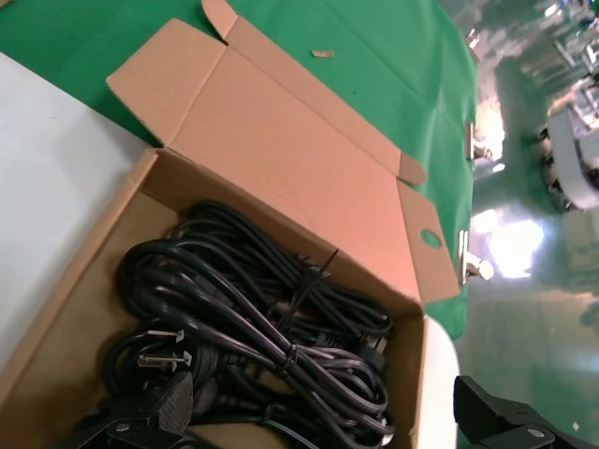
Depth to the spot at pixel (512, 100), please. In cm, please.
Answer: Around 305.9 cm.
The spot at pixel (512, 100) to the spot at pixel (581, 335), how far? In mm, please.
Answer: Around 1905 mm.
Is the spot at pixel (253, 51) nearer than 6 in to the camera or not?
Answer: Nope.
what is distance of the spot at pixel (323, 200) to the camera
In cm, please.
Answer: Around 29.2 cm.
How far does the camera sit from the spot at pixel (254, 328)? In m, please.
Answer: Around 0.218 m.
